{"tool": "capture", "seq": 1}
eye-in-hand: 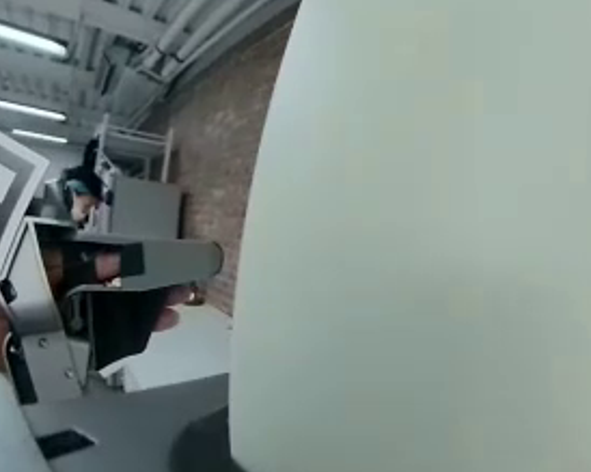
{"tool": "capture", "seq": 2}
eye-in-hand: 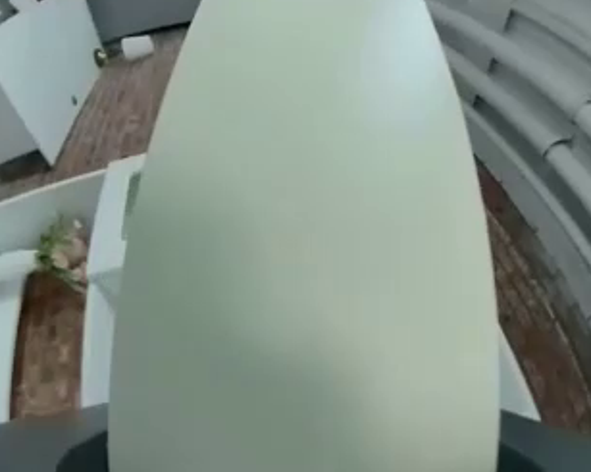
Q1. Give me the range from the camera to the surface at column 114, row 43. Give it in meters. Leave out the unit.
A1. 1.92

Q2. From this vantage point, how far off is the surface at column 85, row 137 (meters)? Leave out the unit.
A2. 1.18

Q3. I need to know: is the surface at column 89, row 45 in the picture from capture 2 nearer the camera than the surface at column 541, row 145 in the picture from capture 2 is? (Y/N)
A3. N

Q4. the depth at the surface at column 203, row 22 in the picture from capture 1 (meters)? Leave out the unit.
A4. 2.13

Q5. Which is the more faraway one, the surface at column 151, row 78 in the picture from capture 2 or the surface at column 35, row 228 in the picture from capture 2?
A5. surface at column 151, row 78 in the picture from capture 2

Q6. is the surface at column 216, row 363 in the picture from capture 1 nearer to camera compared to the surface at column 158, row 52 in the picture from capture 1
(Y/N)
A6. Y

